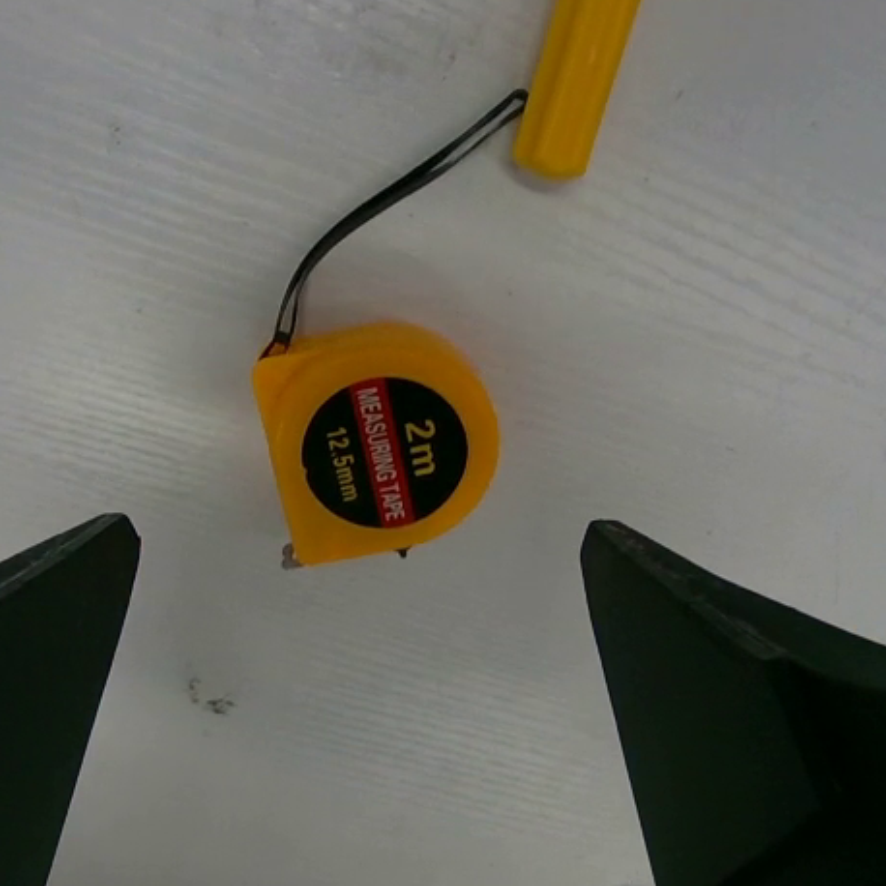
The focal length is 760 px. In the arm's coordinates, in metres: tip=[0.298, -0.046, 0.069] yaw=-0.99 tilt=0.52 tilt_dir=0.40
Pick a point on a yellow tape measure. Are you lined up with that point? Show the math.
Yellow tape measure: pixel (378, 440)
Where the gripper would land: (348, 466)
Offset right in the image ≈ 0.007 m
Offset up in the image ≈ 0.006 m
Image right, in the arm's axes = (cos(yaw), sin(yaw)) = (cos(-0.99), sin(-0.99)) = (0.549, -0.836)
Image up, in the arm's axes = (-sin(yaw), cos(yaw)) = (0.836, 0.549)
Move = offset right · image right + offset up · image up = 0.007 · (0.549, -0.836) + 0.006 · (0.836, 0.549) = (0.009, -0.003) m
Target = tip + move = (0.298, -0.046) + (0.009, -0.003) = (0.307, -0.049) m
Length of the move = √(0.009² + (-0.003)²) = 0.009 m
Lined up (within 0.02 m)? 0.009 < 0.02, so yes
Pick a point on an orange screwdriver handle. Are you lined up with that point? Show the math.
Orange screwdriver handle: pixel (583, 66)
Where the gripper would land: (348, 466)
Offset right in the image ≈ 0.050 m
Offset up in the image ≈ 0.087 m
Image right, in the arm's axes = (cos(yaw), sin(yaw)) = (cos(-0.99), sin(-0.99)) = (0.549, -0.836)
Image up, in the arm's axes = (-sin(yaw), cos(yaw)) = (0.836, 0.549)
Move = offset right · image right + offset up · image up = 0.050 · (0.549, -0.836) + 0.087 · (0.836, 0.549) = (0.100, 0.006) m
Target = tip + move = (0.298, -0.046) + (0.100, 0.006) = (0.398, -0.040) m
Length of the move = √(0.100² + 0.006²) = 0.100 m
Lined up (within 0.02 m)? 0.100 ≥ 0.02, so no
